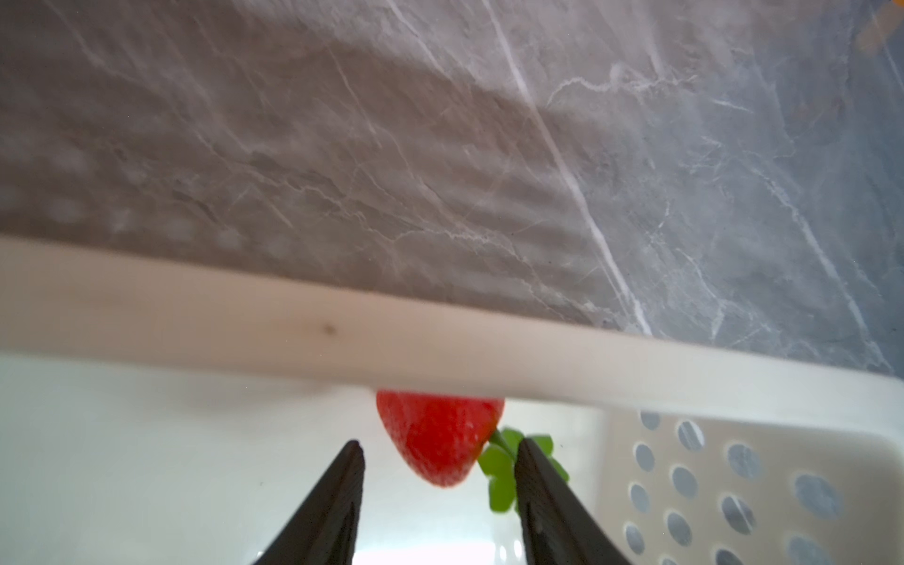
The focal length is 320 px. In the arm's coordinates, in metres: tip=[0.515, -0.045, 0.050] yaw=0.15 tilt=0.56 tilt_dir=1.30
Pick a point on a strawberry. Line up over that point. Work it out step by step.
Strawberry: at (440, 435)
Going straight down, the gripper lands at: (444, 456)
Error right in the picture ≈ 0.000 m
Error up in the picture ≈ 0.006 m
Picture right, in the arm's axes = (cos(yaw), sin(yaw)) = (cos(0.15), sin(0.15)) = (0.989, 0.149)
Picture up, in the arm's axes = (-sin(yaw), cos(yaw)) = (-0.149, 0.989)
Move = error right × picture right + error up × picture up = 0.000 × (0.989, 0.149) + 0.006 × (-0.149, 0.989) = (-0.001, 0.006) m
Target = tip + move = (0.515, -0.045) + (-0.001, 0.006) = (0.514, -0.039) m
Length of the move = √((-0.001)² + 0.006²) = 0.006 m
Lined up before moving (within 0.02 m)? 0.006 < 0.02, so yes
